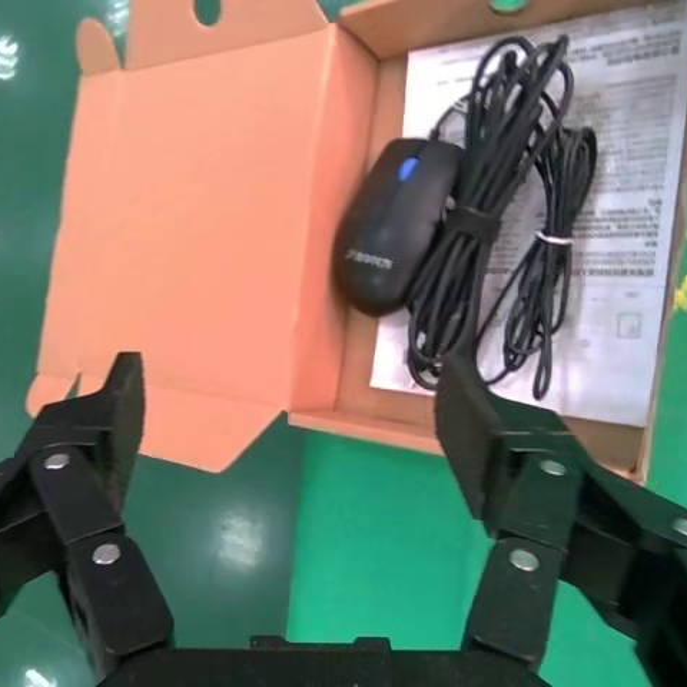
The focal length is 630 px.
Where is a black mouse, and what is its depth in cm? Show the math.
Pixel: (387, 229)
Edge pixels: (354, 305), (427, 139)
Span in pixels = sqrt((427 - 354)^2 + (305 - 139)^2) = 181 px
Actual span: about 9.8 cm
Distance = focal length * actual span / span in pixels = 630 * 9.8 / 181 = 34.1 cm
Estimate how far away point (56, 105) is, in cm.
54.4
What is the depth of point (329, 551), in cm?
38.0
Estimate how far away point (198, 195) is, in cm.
41.7
